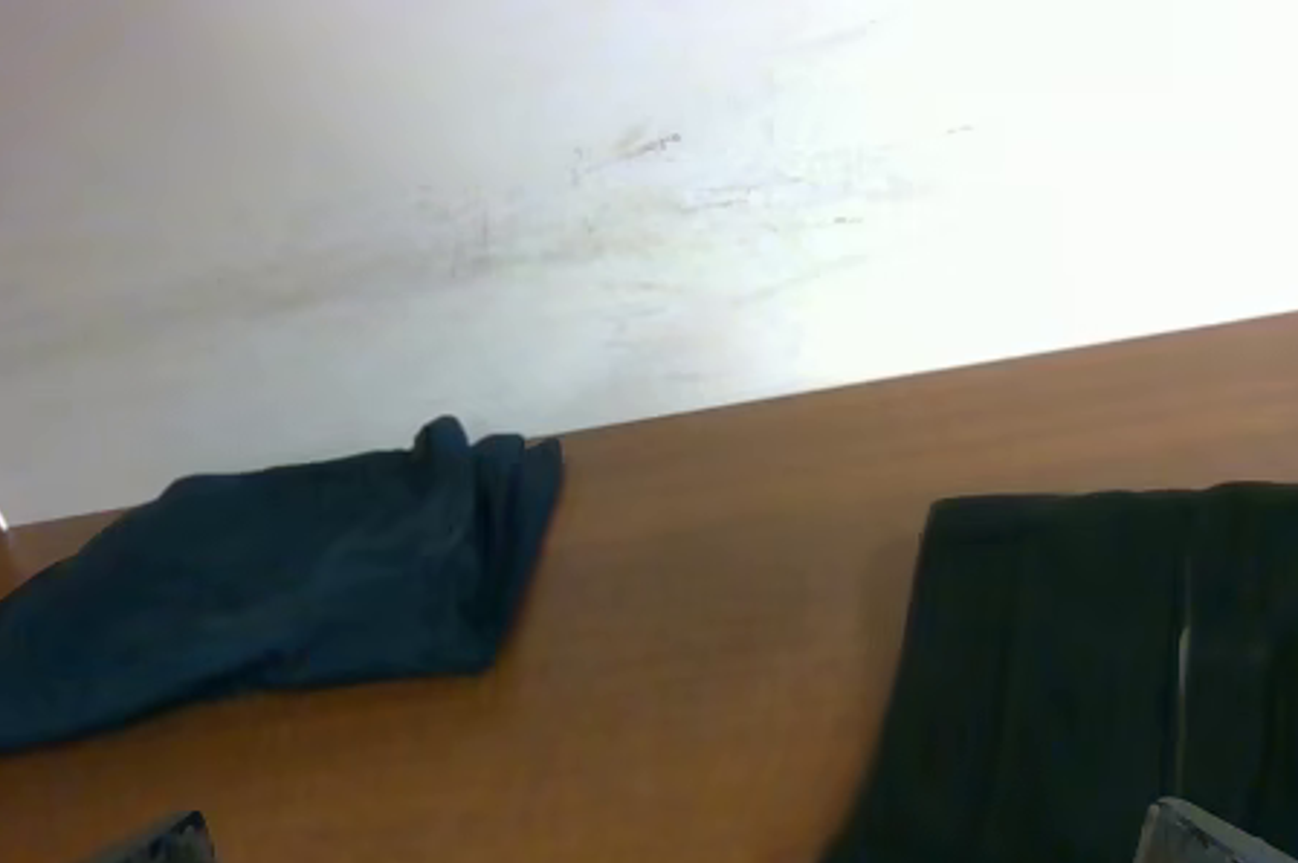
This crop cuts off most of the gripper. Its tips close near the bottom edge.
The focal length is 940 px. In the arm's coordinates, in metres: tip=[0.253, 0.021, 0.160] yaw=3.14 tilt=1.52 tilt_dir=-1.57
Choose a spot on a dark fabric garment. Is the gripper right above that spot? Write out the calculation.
Dark fabric garment: at (317, 574)
Where the gripper would land: below the image
Gap right in the image ≈ -0.214 m
Gap up in the image ≈ 0.334 m
Image right, in the arm's axes = (cos(yaw), sin(yaw)) = (cos(3.14), sin(3.14)) = (-1.000, 0.002)
Image up, in the arm's axes = (-sin(yaw), cos(yaw)) = (-0.002, -1.000)
Move = gap right · image right + gap up · image up = -0.214 · (-1.000, 0.002) + 0.334 · (-0.002, -1.000) = (0.213, -0.334) m
New position = tip + move = (0.253, 0.021) + (0.213, -0.334) = (0.466, -0.313) m
Length of the move = √(0.213² + (-0.334)²) = 0.396 m
Lined up (within 0.02 m)? 0.396 ≥ 0.02, so no
